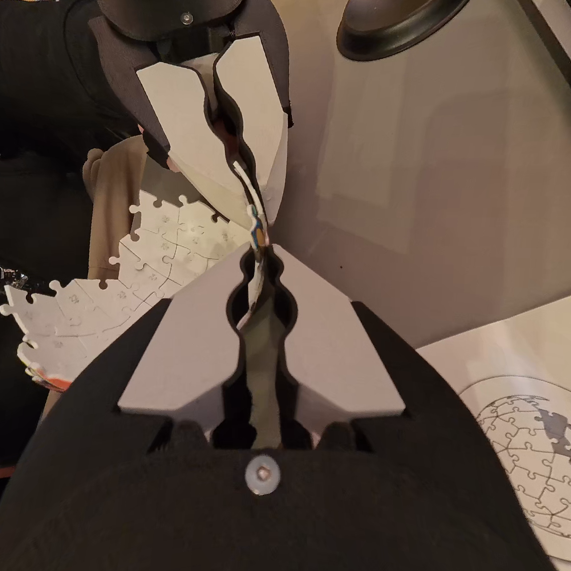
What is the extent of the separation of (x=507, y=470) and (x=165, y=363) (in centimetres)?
11.9

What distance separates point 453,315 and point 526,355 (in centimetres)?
2.6

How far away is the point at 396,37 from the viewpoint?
0.184 meters

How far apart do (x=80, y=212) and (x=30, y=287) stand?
11.0 cm

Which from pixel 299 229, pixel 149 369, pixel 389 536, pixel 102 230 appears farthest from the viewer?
pixel 102 230

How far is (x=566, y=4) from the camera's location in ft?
0.405

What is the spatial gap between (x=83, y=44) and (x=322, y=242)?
0.247 meters

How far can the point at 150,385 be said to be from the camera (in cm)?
6.7

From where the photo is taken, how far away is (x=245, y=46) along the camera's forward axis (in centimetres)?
13.8

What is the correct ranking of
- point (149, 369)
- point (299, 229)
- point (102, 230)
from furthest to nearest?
1. point (102, 230)
2. point (299, 229)
3. point (149, 369)

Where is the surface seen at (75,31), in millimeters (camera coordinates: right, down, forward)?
(-164, -199, 206)

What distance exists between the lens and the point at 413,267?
0.475 ft

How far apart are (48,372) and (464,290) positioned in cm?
18.4

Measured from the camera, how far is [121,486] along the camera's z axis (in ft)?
0.155

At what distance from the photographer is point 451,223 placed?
0.466 ft

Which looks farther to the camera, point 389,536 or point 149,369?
point 149,369

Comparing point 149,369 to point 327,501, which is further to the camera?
point 149,369

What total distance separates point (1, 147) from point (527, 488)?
18.81 inches

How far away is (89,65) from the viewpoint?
0.218 m

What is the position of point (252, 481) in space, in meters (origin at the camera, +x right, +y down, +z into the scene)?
(-0.006, 0.033, 0.051)

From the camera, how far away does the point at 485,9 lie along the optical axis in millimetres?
167

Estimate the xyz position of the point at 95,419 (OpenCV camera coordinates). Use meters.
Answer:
(-0.040, 0.028, 0.059)

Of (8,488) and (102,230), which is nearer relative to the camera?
(8,488)
